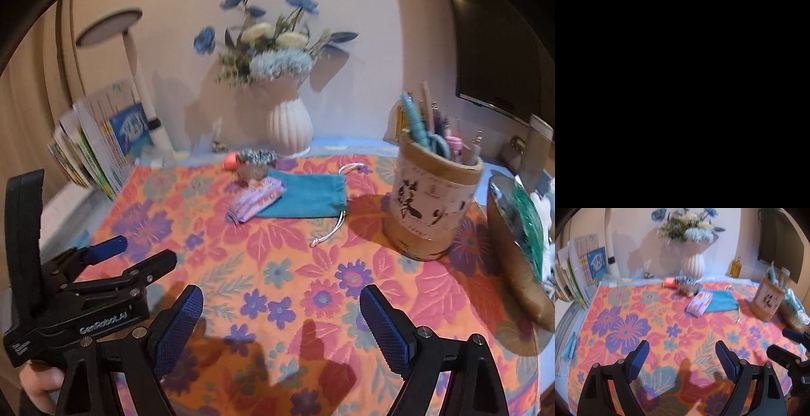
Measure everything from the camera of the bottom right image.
depth reading for the white ribbed vase located at (693, 266)	32.7 centimetres.
width (the purple patterned folded cloth located at (699, 304))	4.3 centimetres.
